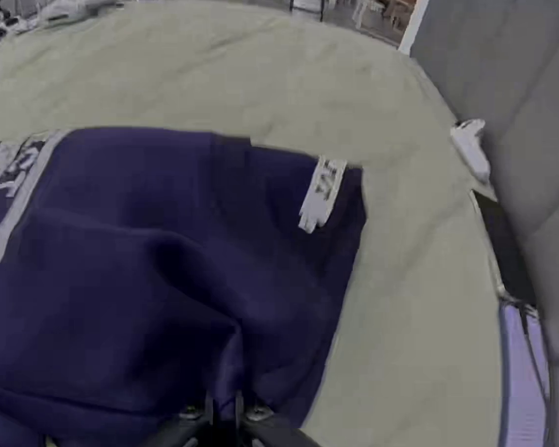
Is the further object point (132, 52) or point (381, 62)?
point (381, 62)

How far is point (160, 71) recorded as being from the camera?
0.29 metres

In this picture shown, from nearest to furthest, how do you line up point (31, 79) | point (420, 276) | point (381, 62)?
point (420, 276) < point (31, 79) < point (381, 62)

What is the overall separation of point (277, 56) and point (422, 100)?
262mm

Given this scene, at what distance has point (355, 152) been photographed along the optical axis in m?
0.26

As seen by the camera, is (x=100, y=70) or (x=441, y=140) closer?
(x=100, y=70)

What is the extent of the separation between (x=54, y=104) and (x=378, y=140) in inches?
13.70

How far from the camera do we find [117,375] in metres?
0.09

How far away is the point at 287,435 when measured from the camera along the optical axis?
65mm

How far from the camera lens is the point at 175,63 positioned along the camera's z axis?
30.7 cm

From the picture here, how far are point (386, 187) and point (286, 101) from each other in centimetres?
14.0

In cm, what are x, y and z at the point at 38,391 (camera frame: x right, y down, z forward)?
(-10.8, 7.4, 7.8)

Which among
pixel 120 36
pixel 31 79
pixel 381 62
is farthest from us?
pixel 381 62

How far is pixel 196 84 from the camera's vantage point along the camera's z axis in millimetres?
277

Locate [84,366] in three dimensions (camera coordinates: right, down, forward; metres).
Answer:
(-0.082, 0.059, 0.088)

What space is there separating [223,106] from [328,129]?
103 mm

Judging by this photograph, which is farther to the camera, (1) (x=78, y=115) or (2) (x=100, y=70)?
(2) (x=100, y=70)

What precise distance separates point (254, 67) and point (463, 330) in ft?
1.18

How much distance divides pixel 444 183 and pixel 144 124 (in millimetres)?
307

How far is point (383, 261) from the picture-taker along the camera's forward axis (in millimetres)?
189

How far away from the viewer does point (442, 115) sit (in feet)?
1.40

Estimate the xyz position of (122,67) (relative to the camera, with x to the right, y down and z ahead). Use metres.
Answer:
(-0.182, -0.207, 0.284)

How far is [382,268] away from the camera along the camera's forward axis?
0.19 meters
